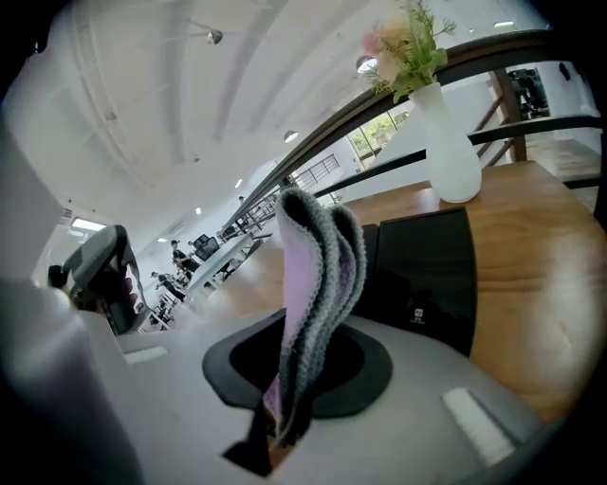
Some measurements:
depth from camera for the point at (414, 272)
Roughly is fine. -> 10 cm
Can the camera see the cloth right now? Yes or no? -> yes
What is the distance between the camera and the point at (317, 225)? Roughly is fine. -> 7 cm
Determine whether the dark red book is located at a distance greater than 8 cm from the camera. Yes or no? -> This photo doesn't show any dark red book.
